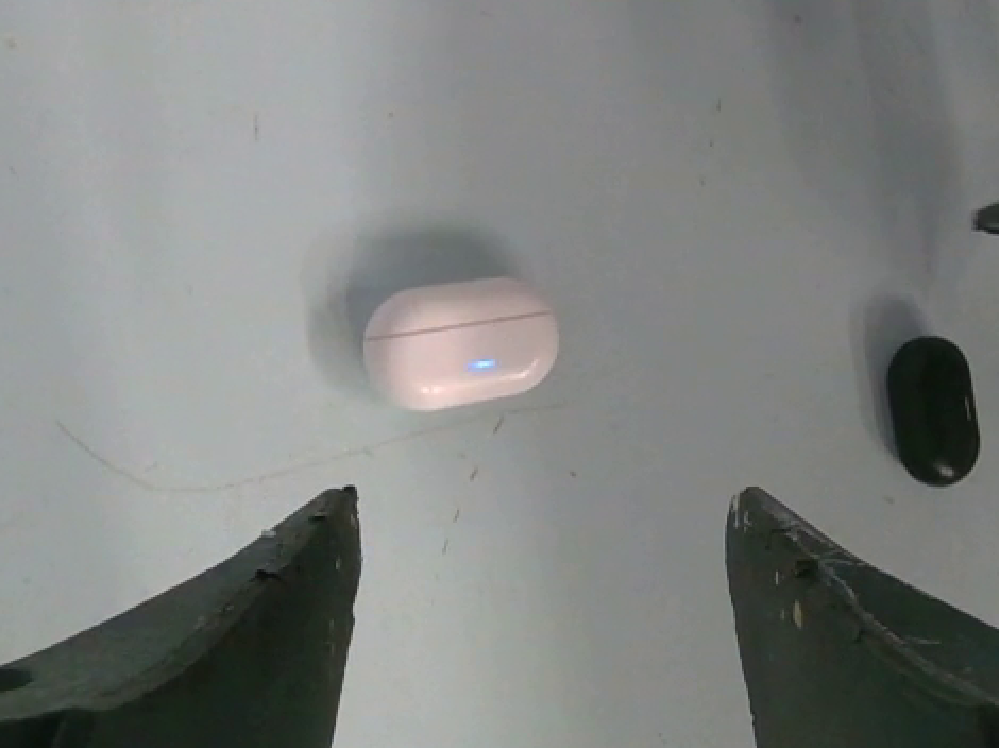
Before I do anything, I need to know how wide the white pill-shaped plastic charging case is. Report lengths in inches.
1.5
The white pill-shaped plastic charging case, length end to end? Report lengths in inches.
2.6
